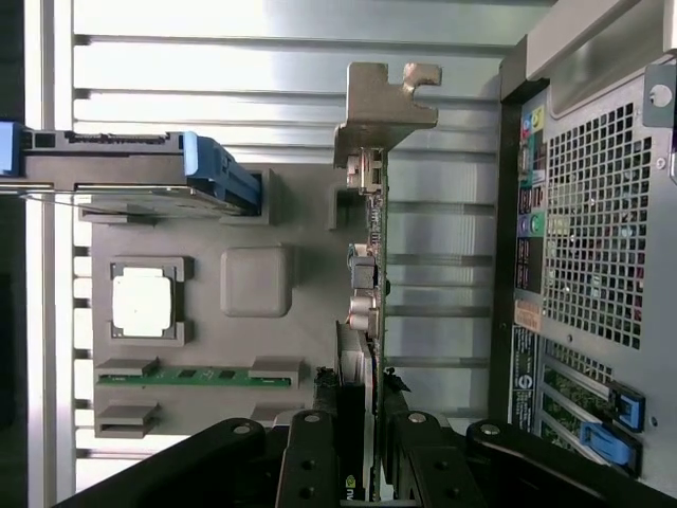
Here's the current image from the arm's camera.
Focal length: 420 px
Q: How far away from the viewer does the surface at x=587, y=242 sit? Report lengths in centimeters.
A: around 21.8 centimeters
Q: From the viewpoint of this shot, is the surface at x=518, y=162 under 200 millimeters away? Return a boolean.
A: false
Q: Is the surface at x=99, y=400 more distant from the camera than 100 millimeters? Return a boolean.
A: true
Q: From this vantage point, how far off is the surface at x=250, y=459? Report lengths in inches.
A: around 3.8 inches
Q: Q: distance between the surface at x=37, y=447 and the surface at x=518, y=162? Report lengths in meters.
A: around 0.424 meters
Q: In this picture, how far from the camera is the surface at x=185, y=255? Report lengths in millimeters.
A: around 312 millimeters
